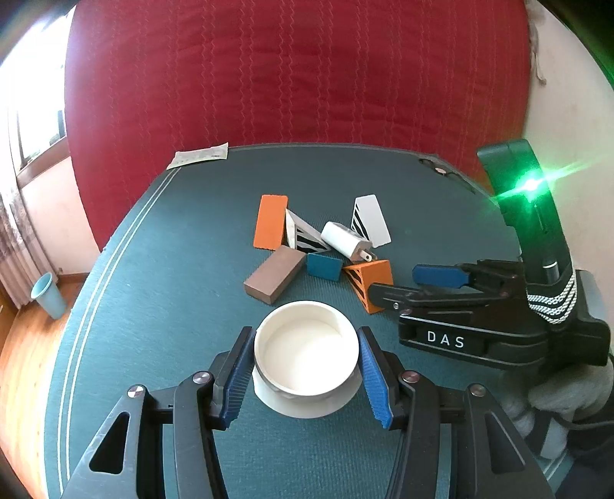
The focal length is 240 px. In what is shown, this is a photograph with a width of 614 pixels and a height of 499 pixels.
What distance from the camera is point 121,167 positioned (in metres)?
0.49

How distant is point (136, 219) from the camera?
285 millimetres

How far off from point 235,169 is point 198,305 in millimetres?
321

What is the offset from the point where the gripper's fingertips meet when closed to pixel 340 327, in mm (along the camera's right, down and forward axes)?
(16, -6, -14)

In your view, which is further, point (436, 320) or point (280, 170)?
point (280, 170)

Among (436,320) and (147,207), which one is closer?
(436,320)

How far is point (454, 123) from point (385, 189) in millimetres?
520

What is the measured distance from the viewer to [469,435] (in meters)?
0.04

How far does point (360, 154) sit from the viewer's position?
51.4 cm

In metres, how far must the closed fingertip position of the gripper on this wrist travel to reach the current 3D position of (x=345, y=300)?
0.08

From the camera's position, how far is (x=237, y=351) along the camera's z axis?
92mm

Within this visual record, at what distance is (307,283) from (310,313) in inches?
3.60

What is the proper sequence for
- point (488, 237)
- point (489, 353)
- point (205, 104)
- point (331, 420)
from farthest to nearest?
1. point (205, 104)
2. point (488, 237)
3. point (331, 420)
4. point (489, 353)

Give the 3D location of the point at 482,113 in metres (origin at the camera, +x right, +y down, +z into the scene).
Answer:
(0.606, -0.548, 0.522)

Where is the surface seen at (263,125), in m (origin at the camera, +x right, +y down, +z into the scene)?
(-0.118, -0.377, 0.529)

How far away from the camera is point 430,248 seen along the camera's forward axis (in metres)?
0.26

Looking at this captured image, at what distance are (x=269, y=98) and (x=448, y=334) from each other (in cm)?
63.1

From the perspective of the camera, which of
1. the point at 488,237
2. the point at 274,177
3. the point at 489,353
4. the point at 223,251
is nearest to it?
the point at 489,353

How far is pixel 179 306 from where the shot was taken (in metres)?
0.19

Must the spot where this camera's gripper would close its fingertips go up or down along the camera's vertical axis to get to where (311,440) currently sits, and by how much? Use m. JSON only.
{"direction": "down", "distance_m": 0.070}

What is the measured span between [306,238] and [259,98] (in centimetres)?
49.7

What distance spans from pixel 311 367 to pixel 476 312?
86 mm

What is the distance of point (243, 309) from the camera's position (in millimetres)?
189

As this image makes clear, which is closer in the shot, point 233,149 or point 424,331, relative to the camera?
point 424,331

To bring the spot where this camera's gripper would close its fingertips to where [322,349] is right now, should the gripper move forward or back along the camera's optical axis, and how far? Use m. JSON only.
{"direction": "back", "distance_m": 0.018}

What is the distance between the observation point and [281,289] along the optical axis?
0.20m

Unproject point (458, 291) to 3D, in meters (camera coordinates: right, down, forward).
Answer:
(0.155, 0.022, 0.209)
